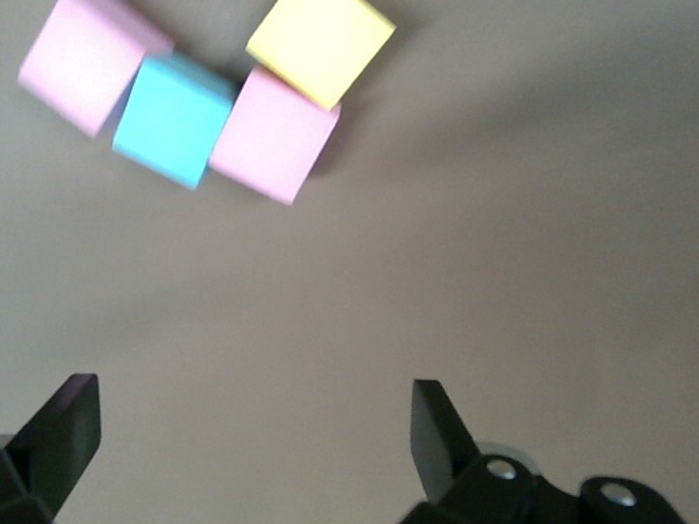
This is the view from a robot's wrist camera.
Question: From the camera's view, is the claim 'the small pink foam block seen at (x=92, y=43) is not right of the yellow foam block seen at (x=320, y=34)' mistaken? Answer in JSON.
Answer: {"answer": "no"}

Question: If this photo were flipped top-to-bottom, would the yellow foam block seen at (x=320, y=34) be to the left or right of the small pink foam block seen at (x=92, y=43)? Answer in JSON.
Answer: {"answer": "right"}

